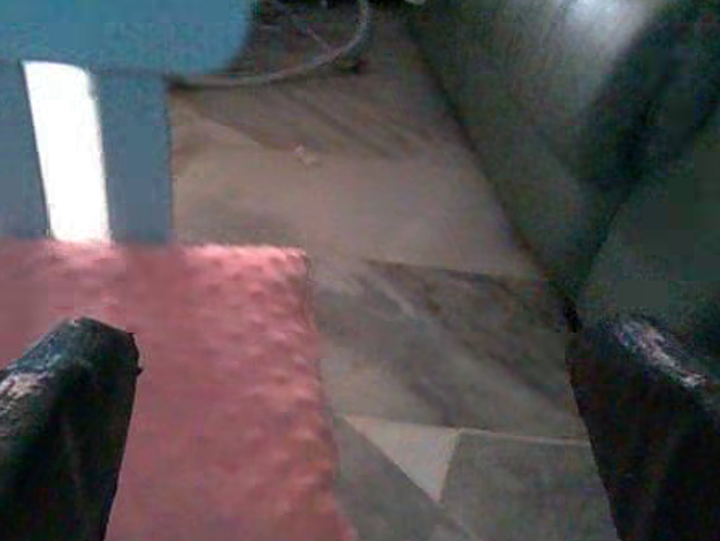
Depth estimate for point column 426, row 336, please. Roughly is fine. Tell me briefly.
93 centimeters.

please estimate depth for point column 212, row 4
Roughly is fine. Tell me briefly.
Estimated at 40 centimeters.

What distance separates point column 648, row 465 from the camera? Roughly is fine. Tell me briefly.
Estimated at 8 centimeters.

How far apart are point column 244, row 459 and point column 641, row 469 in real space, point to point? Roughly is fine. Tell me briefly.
My estimate is 27 centimeters.

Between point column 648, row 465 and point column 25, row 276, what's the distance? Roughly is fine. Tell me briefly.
About 39 centimeters, straight-line.

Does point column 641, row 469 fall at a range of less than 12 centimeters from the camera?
Yes

